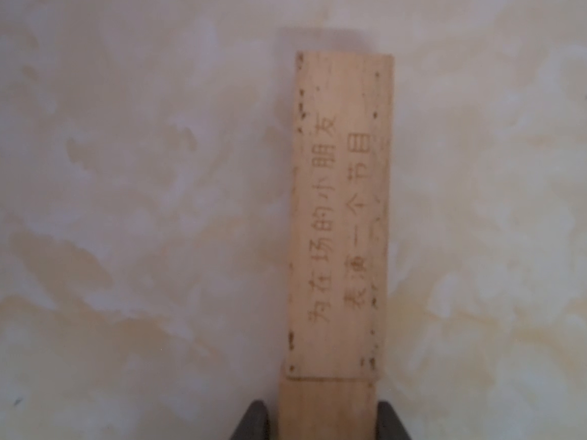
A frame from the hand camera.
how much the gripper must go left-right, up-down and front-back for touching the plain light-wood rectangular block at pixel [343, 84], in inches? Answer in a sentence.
Head 0.2 in right, 3.1 in up and 0.9 in forward.
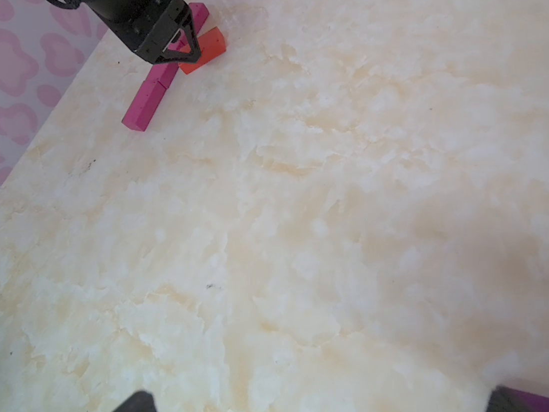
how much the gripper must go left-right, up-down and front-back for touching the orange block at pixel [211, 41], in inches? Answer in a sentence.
Head 5.1 in left, 3.3 in up and 15.4 in forward.
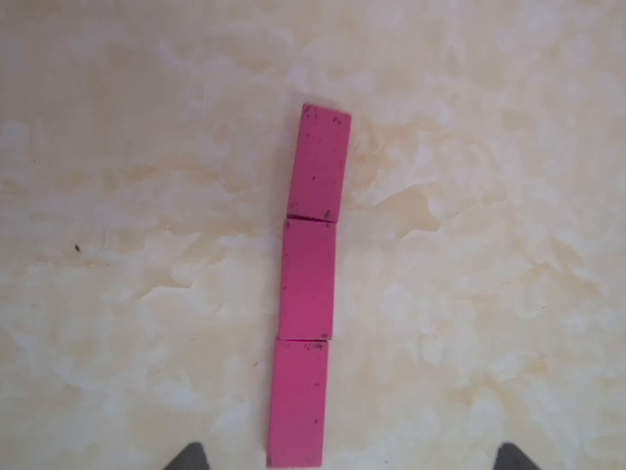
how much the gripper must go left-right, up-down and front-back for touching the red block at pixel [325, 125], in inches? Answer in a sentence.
Head 0.6 in left, 2.5 in up and 5.7 in forward.
